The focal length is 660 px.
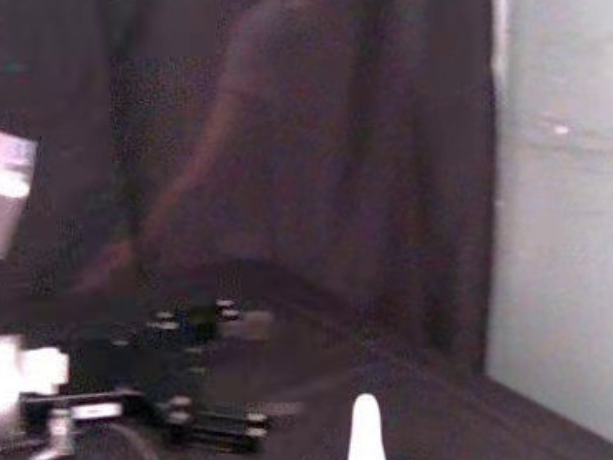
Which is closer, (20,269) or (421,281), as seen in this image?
(20,269)

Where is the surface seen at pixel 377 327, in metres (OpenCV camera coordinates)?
(0.078, 0.107, 0.707)

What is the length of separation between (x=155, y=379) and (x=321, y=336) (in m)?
0.333

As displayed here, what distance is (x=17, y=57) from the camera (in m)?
0.718

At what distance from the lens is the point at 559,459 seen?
0.475m

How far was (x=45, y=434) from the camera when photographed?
368 millimetres

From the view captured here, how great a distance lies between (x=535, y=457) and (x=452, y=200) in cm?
48.6

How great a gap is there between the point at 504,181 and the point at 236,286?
403mm

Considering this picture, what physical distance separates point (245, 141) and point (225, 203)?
89 mm

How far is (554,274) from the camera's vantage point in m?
0.878

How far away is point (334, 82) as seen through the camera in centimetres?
87.3

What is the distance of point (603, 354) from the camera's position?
833 mm

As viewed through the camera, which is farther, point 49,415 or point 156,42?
point 156,42

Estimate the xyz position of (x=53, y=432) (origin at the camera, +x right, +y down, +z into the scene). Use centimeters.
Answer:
(-13.8, 11.1, 35.6)

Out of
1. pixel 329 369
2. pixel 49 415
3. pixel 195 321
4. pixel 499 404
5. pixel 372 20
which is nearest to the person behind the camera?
pixel 49 415

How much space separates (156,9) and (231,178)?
233 mm

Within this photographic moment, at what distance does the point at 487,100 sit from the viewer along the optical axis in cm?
87.1

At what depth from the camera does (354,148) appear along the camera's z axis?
903mm

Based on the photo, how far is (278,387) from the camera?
0.588 metres

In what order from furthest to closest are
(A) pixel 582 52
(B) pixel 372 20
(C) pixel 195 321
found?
1. (B) pixel 372 20
2. (A) pixel 582 52
3. (C) pixel 195 321

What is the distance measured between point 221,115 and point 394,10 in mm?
262

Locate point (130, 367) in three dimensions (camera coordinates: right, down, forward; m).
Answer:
(-0.102, 0.080, 0.380)

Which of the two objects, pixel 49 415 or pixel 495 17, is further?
pixel 495 17
